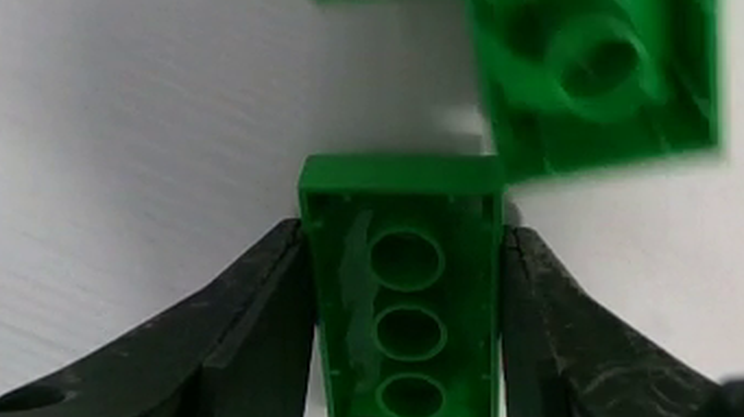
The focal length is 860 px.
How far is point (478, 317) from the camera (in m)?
0.143
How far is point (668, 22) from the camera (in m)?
0.110
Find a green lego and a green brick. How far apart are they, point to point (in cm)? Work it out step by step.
Green lego: at (404, 228), depth ≈ 13.0 cm
Green brick: at (598, 36), depth ≈ 10.5 cm
Difference across the image ≈ 3.6 cm
Depth difference = 13.0 - 10.5 = 2.5 cm
Distance = √(difference across the image² + depth difference²) = √(3.6² + 2.5²) = 4.4 cm
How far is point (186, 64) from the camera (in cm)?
13.3
